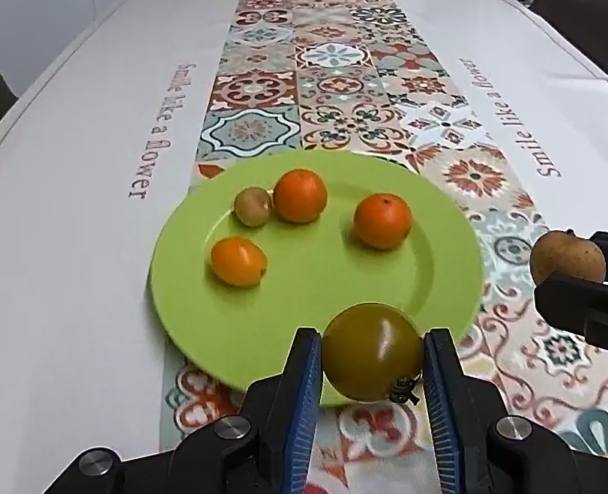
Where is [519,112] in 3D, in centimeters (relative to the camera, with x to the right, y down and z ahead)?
(24.3, -15.4, 47.1)

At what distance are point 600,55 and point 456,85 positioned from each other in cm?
34.2

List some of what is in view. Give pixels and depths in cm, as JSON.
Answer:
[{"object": "round lime-green plate", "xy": [430, 270], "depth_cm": 29.7}, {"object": "patterned table runner", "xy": [333, 68], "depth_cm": 54.0}, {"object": "round olive-green tomato", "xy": [372, 351], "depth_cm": 11.1}]

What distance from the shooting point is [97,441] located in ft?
0.75

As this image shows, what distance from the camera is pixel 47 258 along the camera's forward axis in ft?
1.08

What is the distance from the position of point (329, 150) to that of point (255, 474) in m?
0.36

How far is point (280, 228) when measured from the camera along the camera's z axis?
0.34 m

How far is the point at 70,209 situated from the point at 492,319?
0.35 metres

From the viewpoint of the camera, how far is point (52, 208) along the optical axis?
370 millimetres

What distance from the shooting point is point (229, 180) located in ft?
1.16

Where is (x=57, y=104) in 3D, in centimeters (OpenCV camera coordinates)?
(-32.2, -17.4, 51.2)

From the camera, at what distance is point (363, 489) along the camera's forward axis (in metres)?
0.21

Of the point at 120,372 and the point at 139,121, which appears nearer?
the point at 120,372

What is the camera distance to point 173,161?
410 mm

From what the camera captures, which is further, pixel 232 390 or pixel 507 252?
pixel 507 252

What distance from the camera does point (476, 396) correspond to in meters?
0.09

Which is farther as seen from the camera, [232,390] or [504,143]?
[504,143]

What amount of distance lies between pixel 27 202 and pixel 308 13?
1.817 feet
